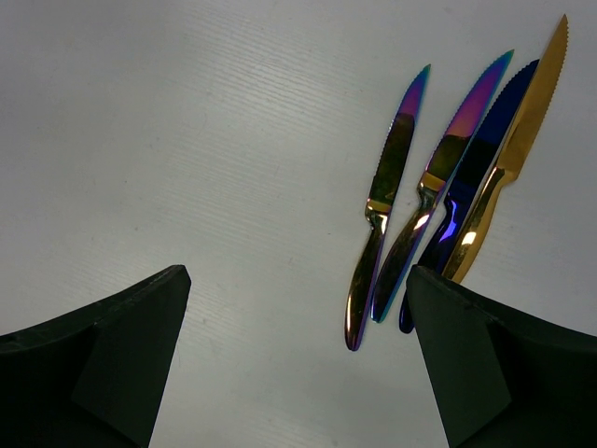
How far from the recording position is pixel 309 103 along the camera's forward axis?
0.902ft

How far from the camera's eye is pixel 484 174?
0.857 ft

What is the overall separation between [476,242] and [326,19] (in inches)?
7.74

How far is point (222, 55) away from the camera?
28.0 centimetres

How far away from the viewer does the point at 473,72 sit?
26.1cm

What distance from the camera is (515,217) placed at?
0.263 metres

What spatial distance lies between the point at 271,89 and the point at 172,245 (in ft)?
0.475

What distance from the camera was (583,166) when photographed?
10.10 inches

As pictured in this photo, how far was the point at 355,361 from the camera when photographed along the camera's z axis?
0.924 feet

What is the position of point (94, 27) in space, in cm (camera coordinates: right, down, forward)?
(-16.0, -15.6, 29.0)

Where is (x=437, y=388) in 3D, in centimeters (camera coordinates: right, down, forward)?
(4.5, 5.3, 11.6)

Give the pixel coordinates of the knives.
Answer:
[438,187]

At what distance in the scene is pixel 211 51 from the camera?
281 millimetres

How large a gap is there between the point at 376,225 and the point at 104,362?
8.52 inches

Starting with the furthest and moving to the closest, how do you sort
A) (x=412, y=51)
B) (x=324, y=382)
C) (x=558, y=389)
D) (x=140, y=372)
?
(x=324, y=382)
(x=412, y=51)
(x=140, y=372)
(x=558, y=389)

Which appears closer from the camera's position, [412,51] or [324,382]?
[412,51]

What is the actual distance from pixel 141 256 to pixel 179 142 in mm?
96

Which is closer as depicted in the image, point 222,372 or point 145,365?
point 145,365
